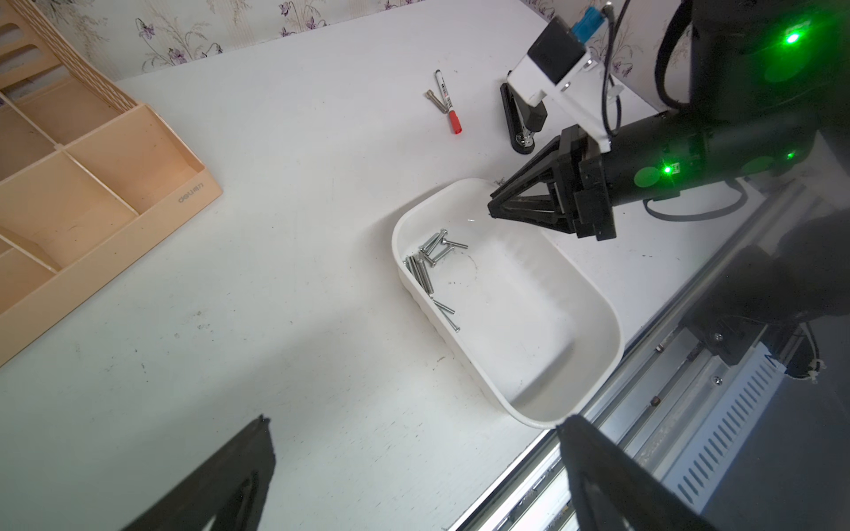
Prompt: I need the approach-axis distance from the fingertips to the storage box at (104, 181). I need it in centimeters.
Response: ~25.9 cm

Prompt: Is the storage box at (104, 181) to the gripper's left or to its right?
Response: left

